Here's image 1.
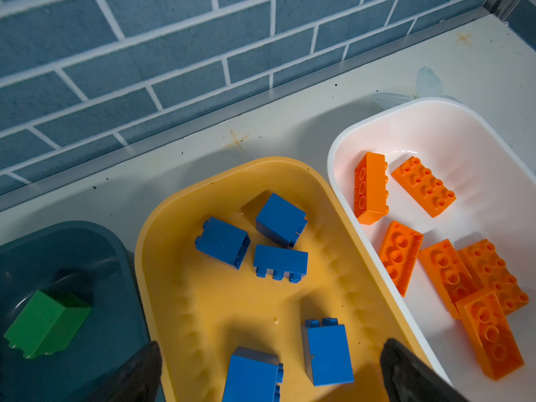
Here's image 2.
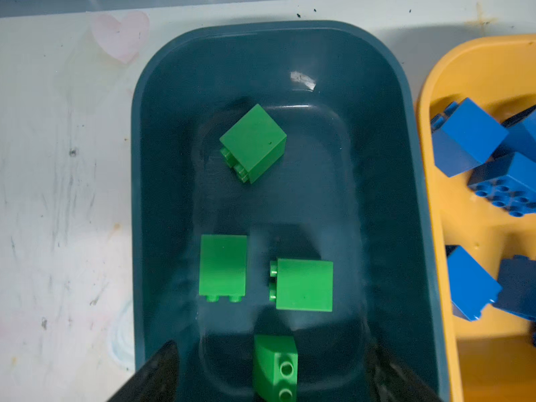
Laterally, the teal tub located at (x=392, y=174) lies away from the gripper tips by 0.082 m to the right.
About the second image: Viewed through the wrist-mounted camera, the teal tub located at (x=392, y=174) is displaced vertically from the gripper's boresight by 0.044 m up.
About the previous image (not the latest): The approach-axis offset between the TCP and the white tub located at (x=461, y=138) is 0.169 m.
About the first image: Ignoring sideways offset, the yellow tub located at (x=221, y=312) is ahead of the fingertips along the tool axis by 0.091 m.
